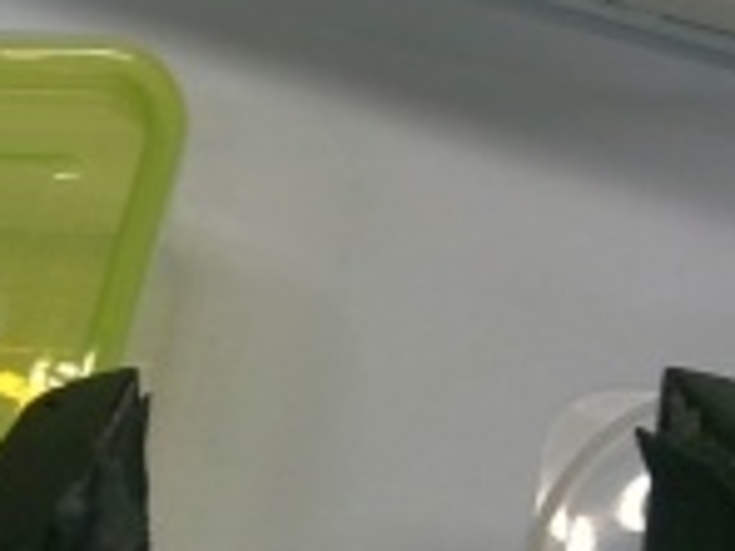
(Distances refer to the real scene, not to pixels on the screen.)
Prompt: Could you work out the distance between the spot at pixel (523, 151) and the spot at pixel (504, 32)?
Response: My estimate is 36 mm.

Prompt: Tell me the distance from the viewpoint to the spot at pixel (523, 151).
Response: Depth: 251 mm.

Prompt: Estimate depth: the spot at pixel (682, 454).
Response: 92 mm.

